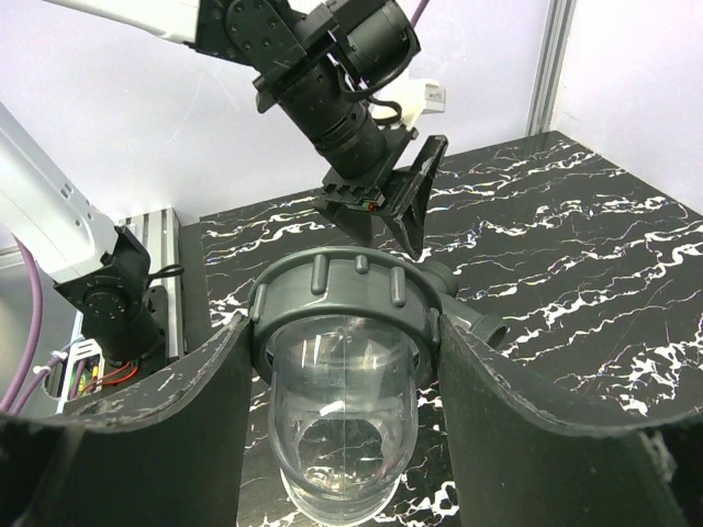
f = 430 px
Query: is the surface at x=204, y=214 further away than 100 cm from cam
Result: Nope.
